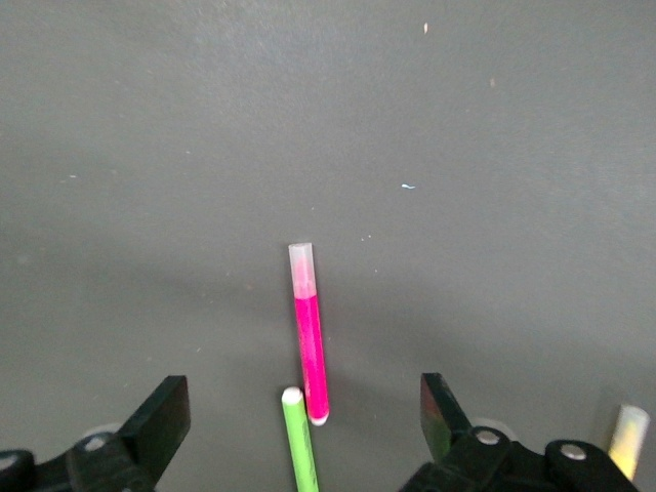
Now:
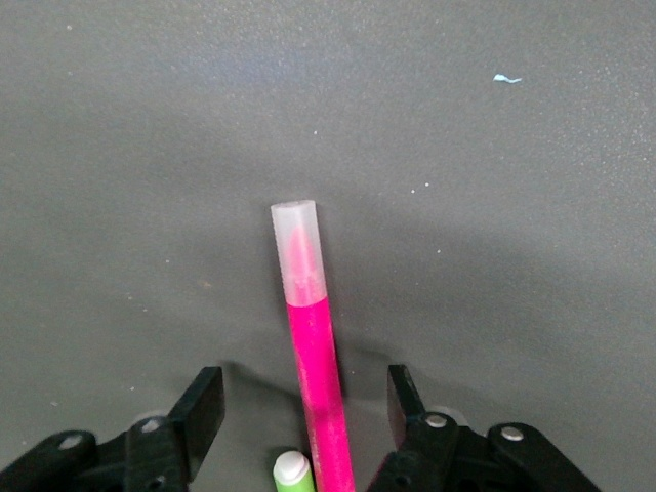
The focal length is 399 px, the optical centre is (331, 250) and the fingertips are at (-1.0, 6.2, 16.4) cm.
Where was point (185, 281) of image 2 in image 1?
[236, 285]
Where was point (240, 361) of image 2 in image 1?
[264, 332]
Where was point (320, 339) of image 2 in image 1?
[312, 318]
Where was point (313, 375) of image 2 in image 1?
[307, 338]
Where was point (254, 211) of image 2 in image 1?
[278, 248]
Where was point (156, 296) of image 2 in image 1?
[219, 294]
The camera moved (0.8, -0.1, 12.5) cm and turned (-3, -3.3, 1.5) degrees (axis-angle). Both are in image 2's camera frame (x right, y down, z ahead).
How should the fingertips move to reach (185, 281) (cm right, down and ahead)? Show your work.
Same point in image 1: (236, 285)
Lens distortion: small
Corrected for the turn = (236, 285) rotated by (3, 3.3, -1.5) degrees = (261, 266)
Shift in x = 261 - 185 = 76 px
Pixels from centre = 261 - 331 = -70 px
Depth = (focal length * move right - pixels from centre * move ahead) / shift = (399 * 0.8 - (-70) * 12.5) / 76 = (319.2 - (-875)) / 76 = 1194.2 / 76 = 15.7 cm
Right of the camera = (x - centre x) * depth / focal length = (185 - 331) * 15.7 / 399 = -5.7 cm
Down from the camera = (y - centre y) * depth / focal length = (281 - 250) * 15.7 / 399 = 1.2 cm
From the fingertips = (right, down, depth) - fingertips = (-5.7, 1.2, 15.7) - (-1.0, 6.2, 16.4) = (-4.7, -5.0, -0.7) cm
Is that point where the fingertips would close? no
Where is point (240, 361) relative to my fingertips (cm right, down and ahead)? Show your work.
Same point in image 1: (264, 332)
Lens distortion: small
Corrected for the turn = (264, 332) rotated by (3, 3.3, -1.5) degrees = (290, 311)
Shift in x = 290 - 240 = 50 px
Pixels from centre = 290 - 331 = -41 px
Depth = (focal length * move right - pixels from centre * move ahead) / shift = (399 * 0.8 - (-41) * 12.5) / 50 = (319.2 - (-512.5)) / 50 = 831.7 / 50 = 16.6 cm
Right of the camera = (x - centre x) * depth / focal length = (240 - 331) * 16.6 / 399 = -3.8 cm
Down from the camera = (y - centre y) * depth / focal length = (361 - 250) * 16.6 / 399 = 4.6 cm
From the fingertips = (right, down, depth) - fingertips = (-3.8, 4.6, 16.6) - (-1.0, 6.2, 16.4) = (-2.8, -1.6, 0.2) cm
Is that point where the fingertips would close? maybe
